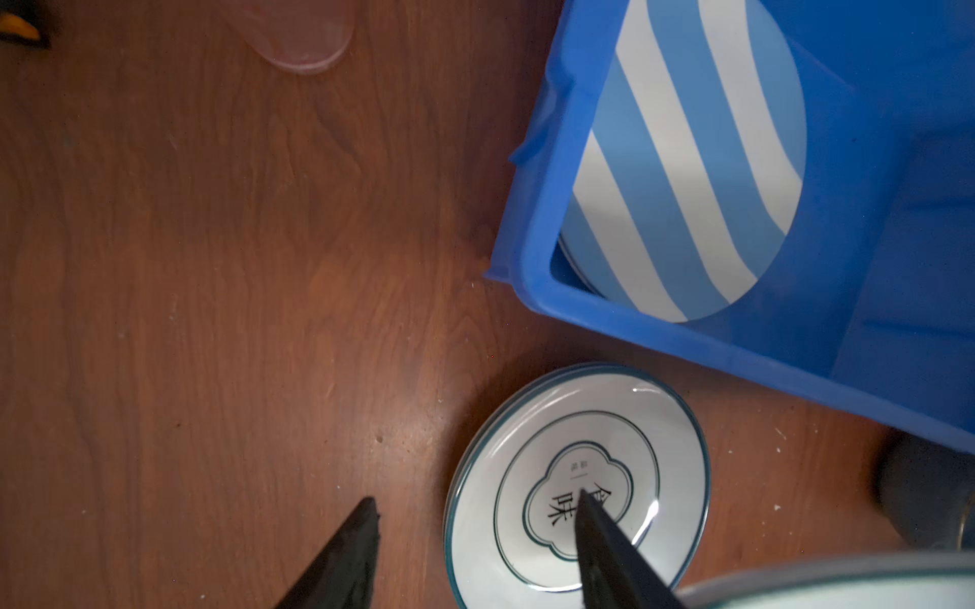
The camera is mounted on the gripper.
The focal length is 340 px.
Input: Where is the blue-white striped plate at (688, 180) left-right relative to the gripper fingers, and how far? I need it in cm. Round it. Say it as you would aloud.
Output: Right fourteen centimetres
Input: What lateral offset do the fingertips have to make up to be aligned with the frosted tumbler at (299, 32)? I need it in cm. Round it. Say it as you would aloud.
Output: Left nine centimetres
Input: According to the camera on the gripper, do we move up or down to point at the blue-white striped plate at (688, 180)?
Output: Up
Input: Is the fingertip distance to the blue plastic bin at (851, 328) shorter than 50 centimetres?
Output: Yes
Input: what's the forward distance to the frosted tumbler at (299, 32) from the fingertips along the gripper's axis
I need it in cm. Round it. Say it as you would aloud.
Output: Sixteen centimetres
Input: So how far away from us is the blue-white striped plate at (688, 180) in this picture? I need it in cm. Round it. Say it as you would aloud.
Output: Twenty-two centimetres
